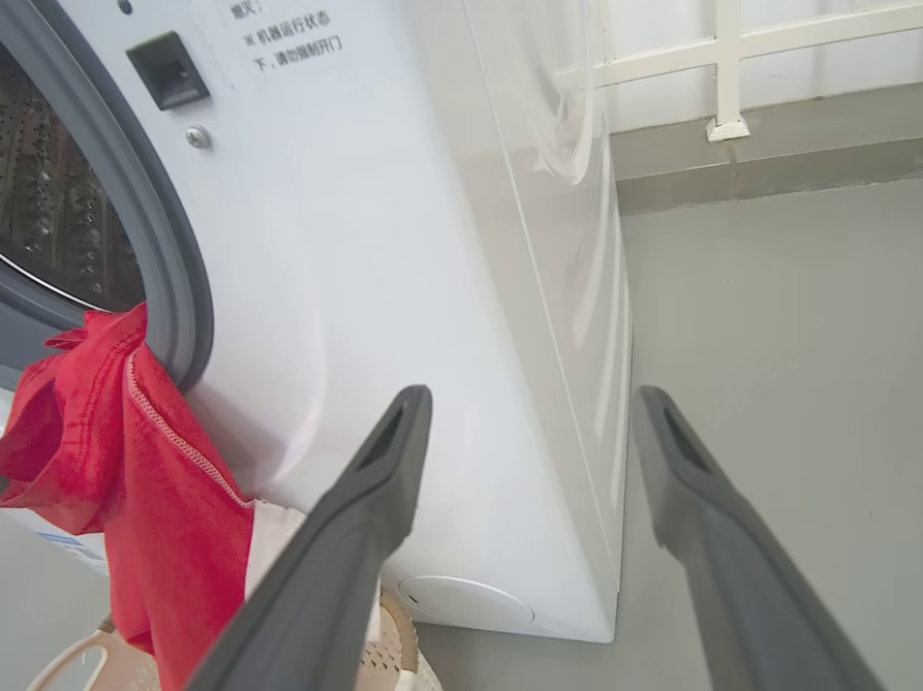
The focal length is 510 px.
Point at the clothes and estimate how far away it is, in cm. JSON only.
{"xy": [145, 485], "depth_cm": 29.4}
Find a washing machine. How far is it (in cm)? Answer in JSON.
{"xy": [371, 207], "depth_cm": 16.8}
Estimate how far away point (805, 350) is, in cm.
62.1
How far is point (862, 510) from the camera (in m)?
0.460
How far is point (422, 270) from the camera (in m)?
0.182
